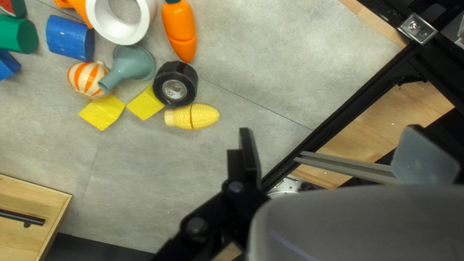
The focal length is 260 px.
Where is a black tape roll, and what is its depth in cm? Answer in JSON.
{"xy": [176, 78], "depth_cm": 32.1}
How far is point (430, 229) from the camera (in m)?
0.069
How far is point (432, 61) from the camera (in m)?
0.285
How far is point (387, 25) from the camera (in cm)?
30.2
